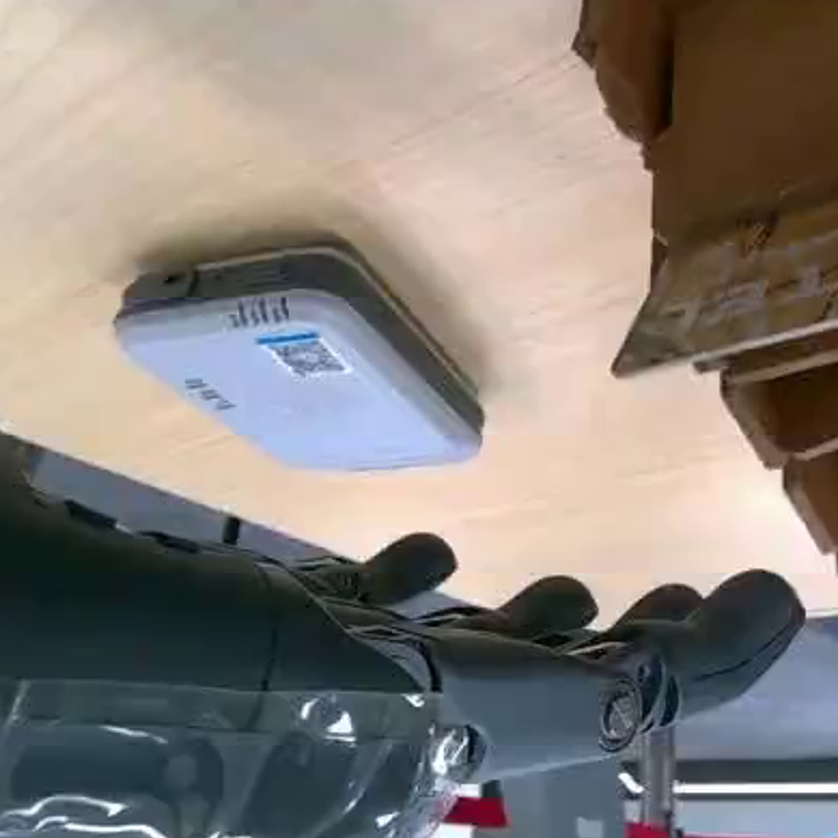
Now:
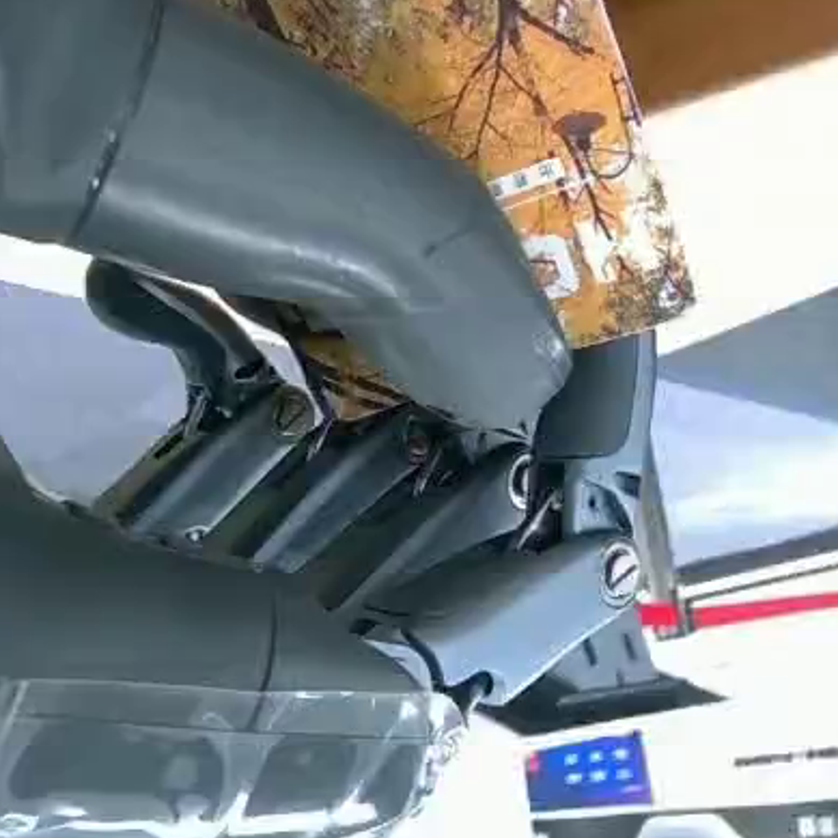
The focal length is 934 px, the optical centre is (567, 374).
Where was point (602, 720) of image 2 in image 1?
out of view
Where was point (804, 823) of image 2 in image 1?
out of view
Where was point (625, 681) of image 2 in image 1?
out of view
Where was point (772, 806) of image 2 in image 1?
out of view
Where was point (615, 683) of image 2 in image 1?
out of view
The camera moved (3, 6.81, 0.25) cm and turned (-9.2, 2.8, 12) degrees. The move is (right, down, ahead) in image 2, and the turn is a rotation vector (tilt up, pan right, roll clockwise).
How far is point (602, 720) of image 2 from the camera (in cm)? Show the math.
Match in image 1: out of view, so can't triangulate
Depth ~ 139.8 cm
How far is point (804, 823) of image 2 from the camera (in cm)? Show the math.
Match in image 1: out of view, so can't triangulate
Depth ~ 550.1 cm
